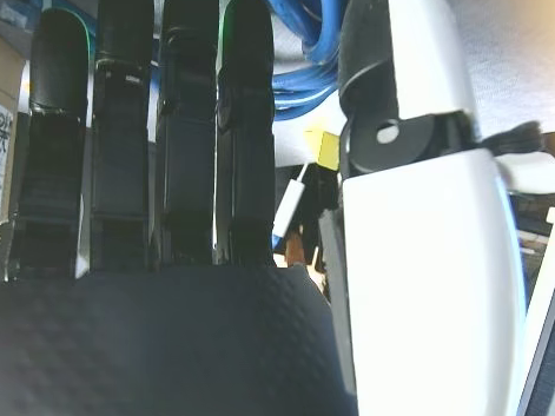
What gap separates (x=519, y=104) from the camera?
0.709 ft

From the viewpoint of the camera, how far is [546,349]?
1.391 ft

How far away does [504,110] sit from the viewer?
230 millimetres

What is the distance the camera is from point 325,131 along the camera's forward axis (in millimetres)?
392

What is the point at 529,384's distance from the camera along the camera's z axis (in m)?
0.426
